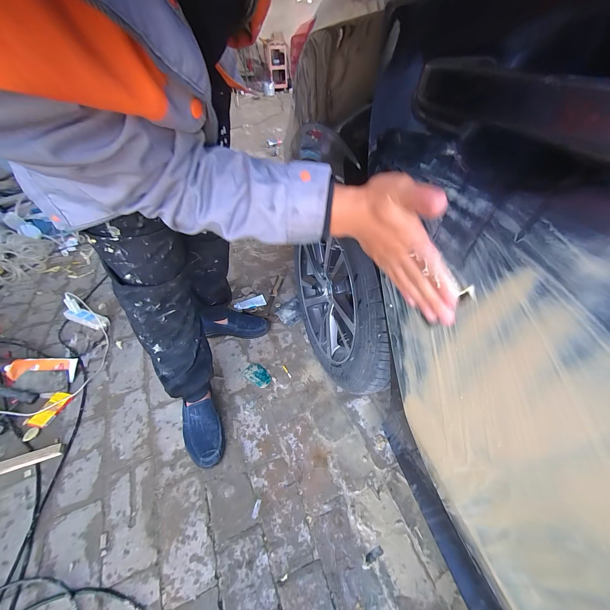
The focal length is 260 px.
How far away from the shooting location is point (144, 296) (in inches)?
20.24

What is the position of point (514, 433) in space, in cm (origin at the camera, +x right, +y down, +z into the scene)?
(19.6, 12.0, 24.3)

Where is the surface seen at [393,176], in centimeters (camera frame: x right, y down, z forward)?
(9.4, -13.8, 27.7)

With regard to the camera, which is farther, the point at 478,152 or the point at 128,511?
the point at 128,511

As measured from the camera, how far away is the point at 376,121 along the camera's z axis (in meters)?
0.34

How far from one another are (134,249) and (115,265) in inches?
2.32

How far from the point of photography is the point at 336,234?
1.123 feet

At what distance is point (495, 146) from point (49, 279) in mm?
1627

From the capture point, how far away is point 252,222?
12.61 inches

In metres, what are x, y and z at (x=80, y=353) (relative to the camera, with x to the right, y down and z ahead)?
(-0.783, 0.168, 0.904)

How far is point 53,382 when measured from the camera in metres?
0.82

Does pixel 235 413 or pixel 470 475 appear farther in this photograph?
pixel 235 413

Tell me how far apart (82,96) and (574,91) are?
1.034 feet

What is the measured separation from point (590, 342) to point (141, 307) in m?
0.64

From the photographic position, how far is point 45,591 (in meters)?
0.52

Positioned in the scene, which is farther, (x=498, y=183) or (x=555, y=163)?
(x=498, y=183)

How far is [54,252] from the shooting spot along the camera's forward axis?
50.70 inches

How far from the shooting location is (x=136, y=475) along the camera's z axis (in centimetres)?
67.6

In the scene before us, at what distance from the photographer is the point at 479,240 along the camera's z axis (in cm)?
23.7

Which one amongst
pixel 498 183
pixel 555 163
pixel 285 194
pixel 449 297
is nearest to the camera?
pixel 555 163

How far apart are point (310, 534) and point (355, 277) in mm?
627

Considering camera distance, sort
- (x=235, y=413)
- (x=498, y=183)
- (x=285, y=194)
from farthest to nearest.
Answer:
(x=235, y=413), (x=285, y=194), (x=498, y=183)

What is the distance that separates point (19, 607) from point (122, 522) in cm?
17.6
